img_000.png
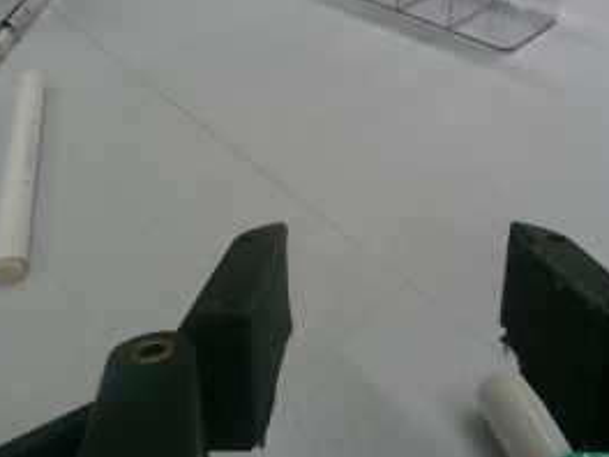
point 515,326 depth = 3.6 in
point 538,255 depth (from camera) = 3.3 in
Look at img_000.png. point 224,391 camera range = 2.9 in
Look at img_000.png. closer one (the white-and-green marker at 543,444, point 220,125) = The white-and-green marker at 543,444
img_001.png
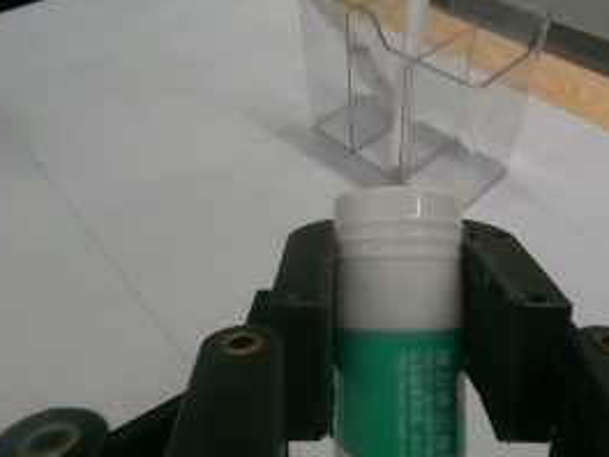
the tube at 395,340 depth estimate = 3.3 in
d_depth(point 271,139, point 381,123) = 2.3 in
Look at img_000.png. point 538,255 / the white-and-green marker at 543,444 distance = 2.4 in
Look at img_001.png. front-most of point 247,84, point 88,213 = Point 88,213
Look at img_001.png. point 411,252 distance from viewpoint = 3.4 in
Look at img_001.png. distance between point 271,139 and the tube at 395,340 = 11.0 in
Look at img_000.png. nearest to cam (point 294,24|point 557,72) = Point 557,72
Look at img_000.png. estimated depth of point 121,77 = 11.8 in
